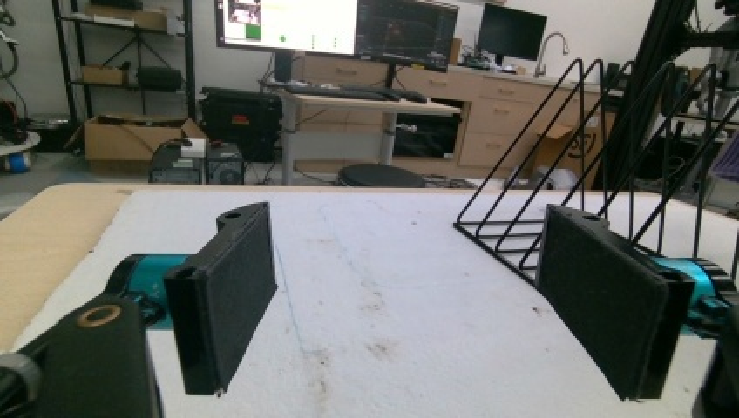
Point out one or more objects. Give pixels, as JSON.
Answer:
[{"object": "rack", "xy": [602, 164]}]

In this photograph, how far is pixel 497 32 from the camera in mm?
3188

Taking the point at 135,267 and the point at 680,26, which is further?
the point at 680,26

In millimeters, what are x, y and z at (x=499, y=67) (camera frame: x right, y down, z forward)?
(1129, -1237, 3287)

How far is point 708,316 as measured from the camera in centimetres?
6.9

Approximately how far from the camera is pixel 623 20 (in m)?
3.548

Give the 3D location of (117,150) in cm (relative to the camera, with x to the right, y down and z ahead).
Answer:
(-143.4, -33.0, 213.5)

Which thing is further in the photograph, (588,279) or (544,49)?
(544,49)

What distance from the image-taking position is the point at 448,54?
78.50 inches

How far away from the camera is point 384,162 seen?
2.174 m

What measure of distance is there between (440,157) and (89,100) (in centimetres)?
259.5

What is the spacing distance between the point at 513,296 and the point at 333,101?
1.278 m

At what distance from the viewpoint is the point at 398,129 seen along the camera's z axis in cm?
287.2

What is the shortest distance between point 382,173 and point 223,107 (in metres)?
1.689

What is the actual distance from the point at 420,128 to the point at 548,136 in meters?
1.046

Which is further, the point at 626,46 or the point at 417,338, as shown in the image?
the point at 626,46

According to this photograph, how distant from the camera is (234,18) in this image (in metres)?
1.504

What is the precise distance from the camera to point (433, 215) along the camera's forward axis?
0.423 metres
